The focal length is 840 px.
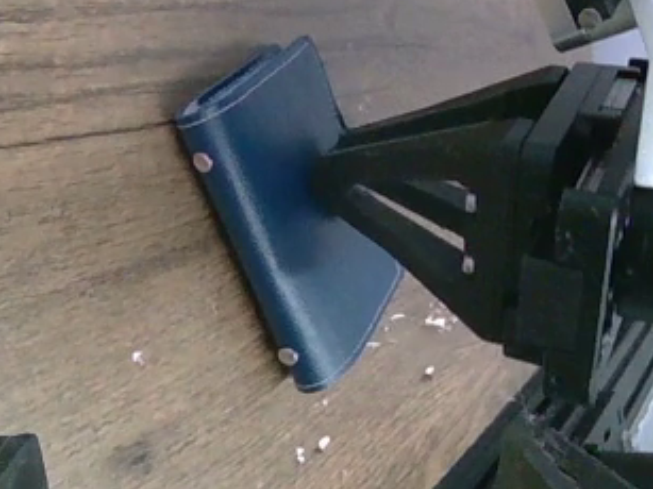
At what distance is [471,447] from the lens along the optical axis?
1.376 ft

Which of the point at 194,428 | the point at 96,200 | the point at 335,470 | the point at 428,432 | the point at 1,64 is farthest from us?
the point at 428,432

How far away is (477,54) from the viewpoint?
0.49m

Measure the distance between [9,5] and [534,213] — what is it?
14.9cm

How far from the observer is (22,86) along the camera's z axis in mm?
210

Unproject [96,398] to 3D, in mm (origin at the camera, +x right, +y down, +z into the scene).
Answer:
(-62, 41, 223)

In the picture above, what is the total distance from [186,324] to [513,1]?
0.39 m

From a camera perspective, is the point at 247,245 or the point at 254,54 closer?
the point at 247,245

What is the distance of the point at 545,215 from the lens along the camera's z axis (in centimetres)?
22.7

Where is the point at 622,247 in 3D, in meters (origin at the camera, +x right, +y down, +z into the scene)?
(0.077, 0.000, 0.224)

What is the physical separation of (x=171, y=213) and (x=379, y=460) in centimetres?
14.8

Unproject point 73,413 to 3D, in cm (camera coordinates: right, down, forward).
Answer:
(-6.6, 4.4, 21.6)

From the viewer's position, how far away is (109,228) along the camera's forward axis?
0.23 m

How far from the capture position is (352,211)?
0.907 ft

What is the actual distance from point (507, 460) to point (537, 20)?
1.780 ft

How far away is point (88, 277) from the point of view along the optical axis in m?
0.22

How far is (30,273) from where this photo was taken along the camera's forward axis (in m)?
0.21

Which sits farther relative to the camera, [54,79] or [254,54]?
[254,54]

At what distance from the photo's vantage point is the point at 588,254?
20.4 cm

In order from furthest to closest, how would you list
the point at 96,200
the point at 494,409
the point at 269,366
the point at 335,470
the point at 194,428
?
the point at 494,409 > the point at 335,470 > the point at 269,366 > the point at 194,428 > the point at 96,200

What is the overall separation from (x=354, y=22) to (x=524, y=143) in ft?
0.54

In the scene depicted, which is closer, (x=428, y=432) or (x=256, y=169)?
(x=256, y=169)
